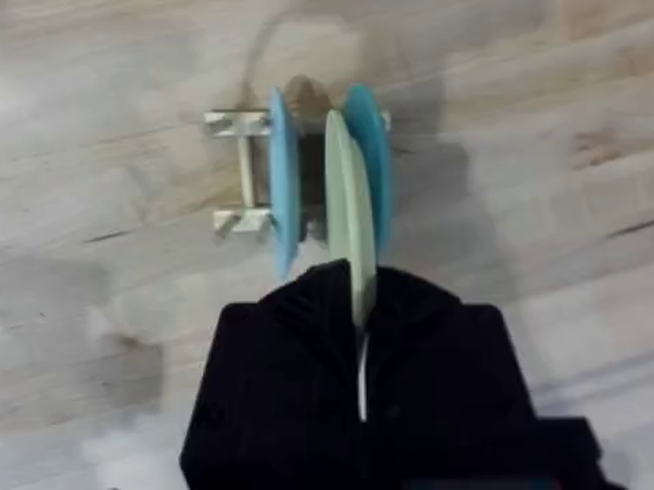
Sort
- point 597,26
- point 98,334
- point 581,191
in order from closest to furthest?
1. point 597,26
2. point 581,191
3. point 98,334

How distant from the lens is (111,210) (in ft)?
1.230

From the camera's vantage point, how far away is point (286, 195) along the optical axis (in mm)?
271

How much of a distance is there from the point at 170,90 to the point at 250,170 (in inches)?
3.05

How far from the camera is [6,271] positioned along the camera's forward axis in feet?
1.268

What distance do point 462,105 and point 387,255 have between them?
12.4 cm

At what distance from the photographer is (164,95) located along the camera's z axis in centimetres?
35.4

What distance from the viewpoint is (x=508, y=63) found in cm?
34.8

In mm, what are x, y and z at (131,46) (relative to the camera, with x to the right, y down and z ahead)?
(-133, -136, 346)

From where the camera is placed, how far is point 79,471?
1.417 feet

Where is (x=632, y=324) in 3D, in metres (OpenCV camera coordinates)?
(0.254, 0.066, 0.401)

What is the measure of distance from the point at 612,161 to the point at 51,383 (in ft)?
1.546

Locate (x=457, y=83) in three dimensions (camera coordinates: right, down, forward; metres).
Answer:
(0.094, -0.116, 0.352)

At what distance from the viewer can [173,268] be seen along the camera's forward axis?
0.387 metres

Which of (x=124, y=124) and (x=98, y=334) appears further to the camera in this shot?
(x=98, y=334)

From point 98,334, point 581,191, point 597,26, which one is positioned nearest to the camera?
point 597,26

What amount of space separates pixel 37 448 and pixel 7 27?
32.5 cm

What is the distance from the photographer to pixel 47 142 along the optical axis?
1.188 ft

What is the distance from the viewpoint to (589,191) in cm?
37.2

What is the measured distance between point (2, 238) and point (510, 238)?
1.251ft

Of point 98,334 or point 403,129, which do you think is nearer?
point 403,129

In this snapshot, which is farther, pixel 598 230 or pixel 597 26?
pixel 598 230

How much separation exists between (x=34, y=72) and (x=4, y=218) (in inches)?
4.24
